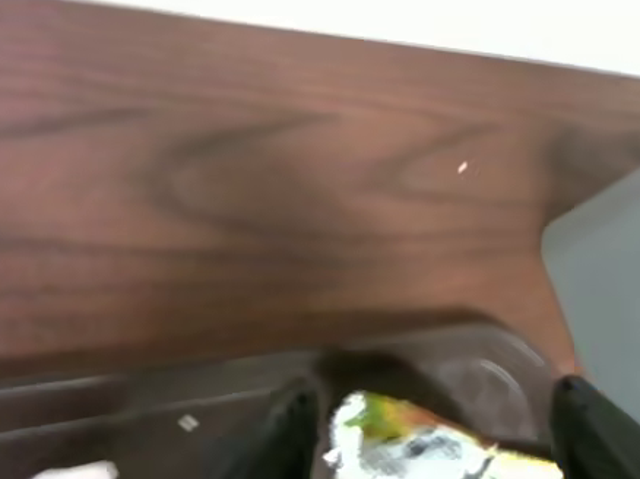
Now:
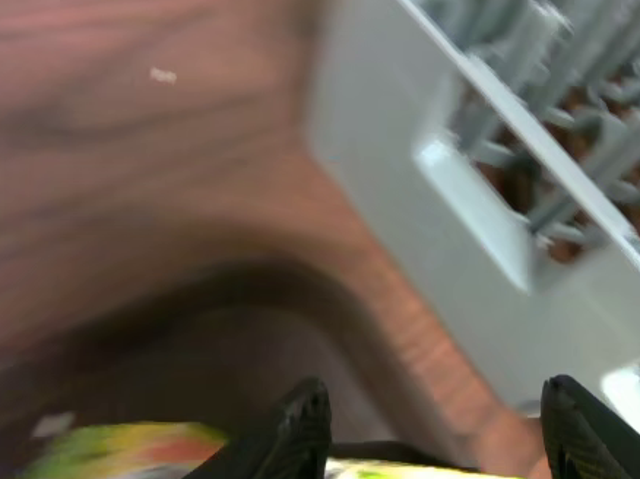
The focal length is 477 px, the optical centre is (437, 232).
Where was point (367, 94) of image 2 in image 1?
[632, 252]
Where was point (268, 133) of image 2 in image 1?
[520, 236]
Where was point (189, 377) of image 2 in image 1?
[440, 400]
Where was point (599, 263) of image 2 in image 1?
out of view
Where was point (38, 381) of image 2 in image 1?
[356, 360]
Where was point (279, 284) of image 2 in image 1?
[507, 356]
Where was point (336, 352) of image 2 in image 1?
[534, 427]
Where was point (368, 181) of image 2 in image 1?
[593, 307]
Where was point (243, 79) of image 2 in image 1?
[512, 189]
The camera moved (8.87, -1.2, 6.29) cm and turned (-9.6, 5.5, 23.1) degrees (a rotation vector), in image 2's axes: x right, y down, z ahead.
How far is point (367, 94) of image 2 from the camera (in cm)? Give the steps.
In image 1: (632, 252)
Lens distortion: small
With the camera's turn undone = (632, 252) rotated by (9.6, -5.5, -23.1) degrees = (561, 106)
Shift in x = 561 - 367 = 194 px
Pixels from centre = 561 - 437 = 124 px
Depth = (focal length * move right - pixels from centre * move ahead) / shift = (477 * 8.87 - 124 * 6.29) / 194 = (4230.99 - 779.96) / 194 = 3451.03 / 194 = 17.8 cm
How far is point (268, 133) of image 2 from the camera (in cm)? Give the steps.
In image 1: (520, 236)
Lens distortion: small
With the camera's turn undone = (520, 236) rotated by (9.6, -5.5, -23.1) degrees = (455, 134)
Shift in x = 455 - 268 = 187 px
Pixels from centre = 455 - 437 = 18 px
Depth = (focal length * move right - pixels from centre * move ahead) / shift = (477 * 8.87 - 18 * 6.29) / 187 = (4230.99 - 113.22) / 187 = 4117.77 / 187 = 22.0 cm
